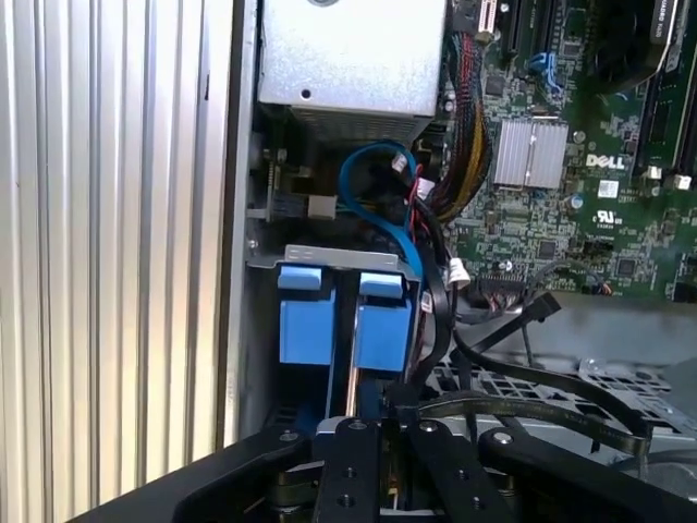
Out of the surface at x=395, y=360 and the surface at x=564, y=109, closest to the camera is the surface at x=395, y=360.
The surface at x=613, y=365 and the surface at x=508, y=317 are 100 millimeters apart.
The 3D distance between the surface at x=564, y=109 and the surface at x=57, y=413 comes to 445 millimeters.
